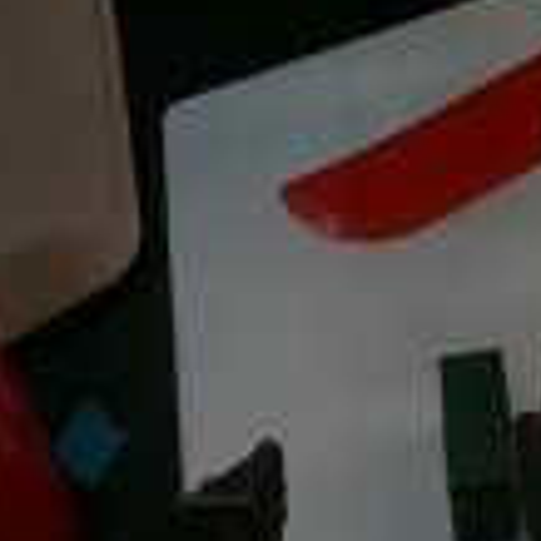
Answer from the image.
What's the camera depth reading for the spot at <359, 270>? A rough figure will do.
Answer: About 28 cm
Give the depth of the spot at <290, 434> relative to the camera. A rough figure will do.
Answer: About 26 cm
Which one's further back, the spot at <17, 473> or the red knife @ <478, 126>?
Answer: The red knife @ <478, 126>
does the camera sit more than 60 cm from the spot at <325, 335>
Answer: No
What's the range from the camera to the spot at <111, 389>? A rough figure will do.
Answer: About 29 cm
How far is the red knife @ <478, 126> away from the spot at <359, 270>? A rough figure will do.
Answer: About 6 cm
